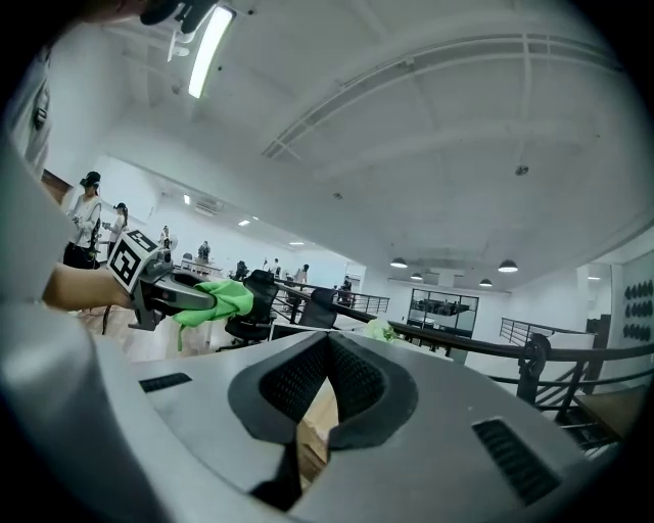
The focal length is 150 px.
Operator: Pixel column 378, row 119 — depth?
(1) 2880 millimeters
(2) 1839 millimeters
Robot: 2
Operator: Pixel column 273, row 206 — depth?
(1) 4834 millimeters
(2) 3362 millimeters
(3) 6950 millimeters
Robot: 2
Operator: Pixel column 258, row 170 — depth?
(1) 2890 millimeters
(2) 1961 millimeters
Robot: 1
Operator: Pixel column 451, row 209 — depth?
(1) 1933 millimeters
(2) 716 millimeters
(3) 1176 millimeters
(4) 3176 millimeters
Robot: 4
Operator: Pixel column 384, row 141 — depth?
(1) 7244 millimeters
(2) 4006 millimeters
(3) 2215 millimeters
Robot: 3
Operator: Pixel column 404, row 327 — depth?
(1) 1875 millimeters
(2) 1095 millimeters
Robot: 2
